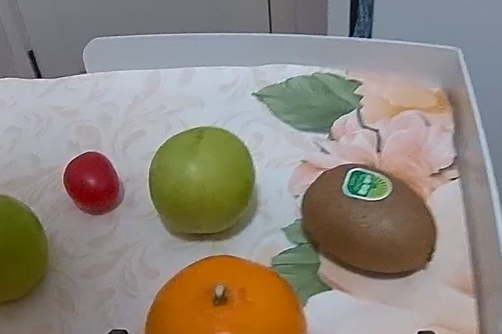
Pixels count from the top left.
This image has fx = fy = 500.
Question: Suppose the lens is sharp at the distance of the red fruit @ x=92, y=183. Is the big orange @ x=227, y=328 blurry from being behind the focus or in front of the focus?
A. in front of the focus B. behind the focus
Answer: A. in front of the focus

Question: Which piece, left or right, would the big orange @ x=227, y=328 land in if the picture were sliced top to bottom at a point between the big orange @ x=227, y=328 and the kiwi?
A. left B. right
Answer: A. left

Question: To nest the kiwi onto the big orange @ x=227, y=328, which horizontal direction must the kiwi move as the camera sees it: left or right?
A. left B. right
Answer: A. left

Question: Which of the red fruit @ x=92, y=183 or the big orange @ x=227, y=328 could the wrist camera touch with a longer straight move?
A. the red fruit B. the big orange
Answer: A. the red fruit

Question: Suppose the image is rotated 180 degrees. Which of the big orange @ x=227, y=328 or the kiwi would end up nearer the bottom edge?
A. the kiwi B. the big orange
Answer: A. the kiwi

